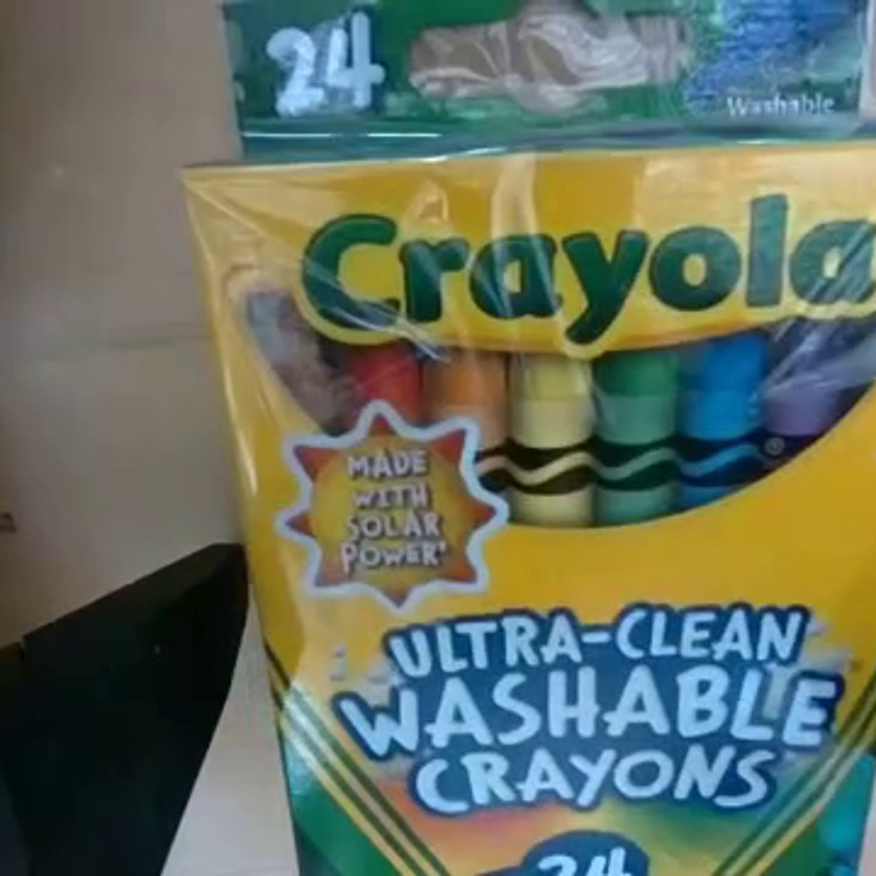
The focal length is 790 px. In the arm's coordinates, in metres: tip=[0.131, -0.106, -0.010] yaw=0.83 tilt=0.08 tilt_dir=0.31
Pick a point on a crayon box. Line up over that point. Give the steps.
Crayon box: at (568, 487)
Where the gripper would land: (524, 583)
Gap right in the picture ~ -0.002 m
Gap up in the picture ~ 0.027 m
Picture right, in the arm's axes = (cos(yaw), sin(yaw)) = (cos(0.83), sin(0.83)) = (0.675, 0.738)
Picture up, in the arm's axes = (-sin(yaw), cos(yaw)) = (-0.738, 0.675)
Move = gap right * picture right + gap up * picture up = -0.002 * (0.675, 0.738) + 0.027 * (-0.738, 0.675) = (-0.021, 0.017) m
Goal = tip + move = (0.131, -0.106) + (-0.021, 0.017) = (0.110, -0.089) m
Length of the move = sqrt((-0.021)**2 + 0.017**2) = 0.027 m
Lined up already (within 0.02 m)? 0.027 >= 0.02, so no
